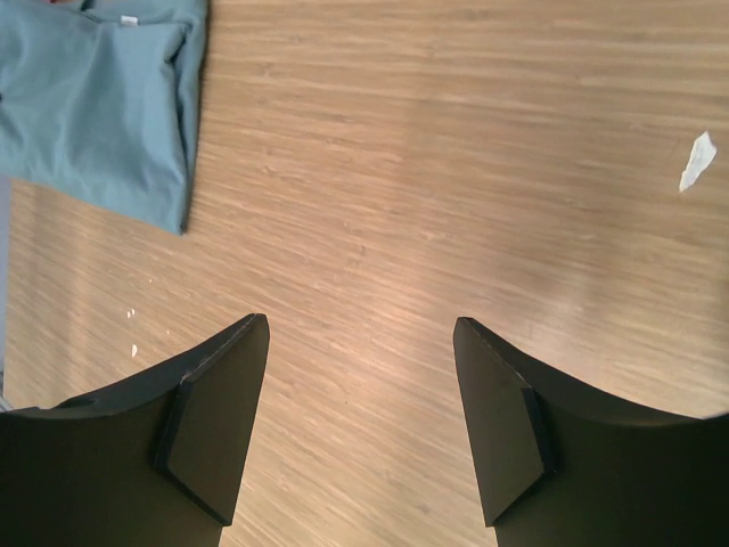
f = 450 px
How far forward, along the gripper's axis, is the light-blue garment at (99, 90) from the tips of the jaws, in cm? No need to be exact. Around 35 cm forward.
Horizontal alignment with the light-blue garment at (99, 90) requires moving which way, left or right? My answer: left.
